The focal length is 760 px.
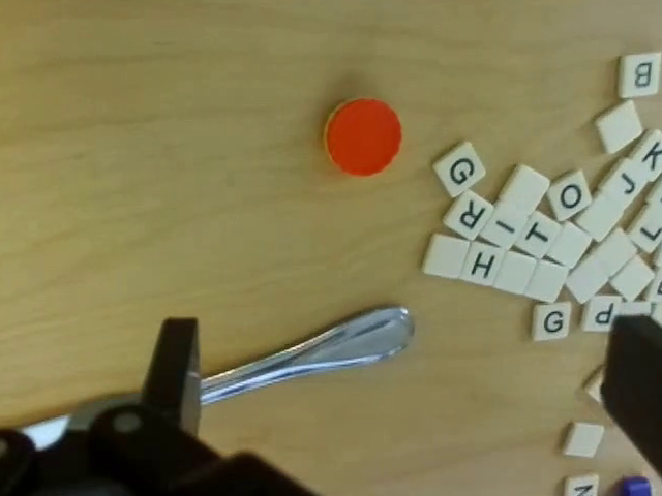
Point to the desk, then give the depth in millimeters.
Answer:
[12,131], 282 millimeters

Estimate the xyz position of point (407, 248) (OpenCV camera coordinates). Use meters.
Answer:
(0.034, 0.000, 0.352)

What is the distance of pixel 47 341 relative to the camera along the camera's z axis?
1.016ft

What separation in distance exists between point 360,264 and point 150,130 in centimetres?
11.2

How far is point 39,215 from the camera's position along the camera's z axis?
11.58 inches

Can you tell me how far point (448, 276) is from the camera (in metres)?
0.36

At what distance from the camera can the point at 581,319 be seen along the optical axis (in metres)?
0.40

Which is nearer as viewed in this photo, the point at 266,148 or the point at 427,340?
the point at 266,148

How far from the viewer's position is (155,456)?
105mm

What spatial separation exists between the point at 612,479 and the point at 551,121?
21.4 centimetres

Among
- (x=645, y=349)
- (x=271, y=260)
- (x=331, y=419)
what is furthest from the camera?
(x=331, y=419)

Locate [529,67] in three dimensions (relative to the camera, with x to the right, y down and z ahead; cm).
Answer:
(8.7, -8.0, 34.5)

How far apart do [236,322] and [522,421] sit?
0.552ft

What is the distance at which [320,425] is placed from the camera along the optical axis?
36.7 cm

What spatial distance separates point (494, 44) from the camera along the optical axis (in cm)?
33.6

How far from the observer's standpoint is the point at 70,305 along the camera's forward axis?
1.012 ft

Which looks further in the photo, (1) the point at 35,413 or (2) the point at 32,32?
(1) the point at 35,413

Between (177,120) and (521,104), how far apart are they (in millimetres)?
155
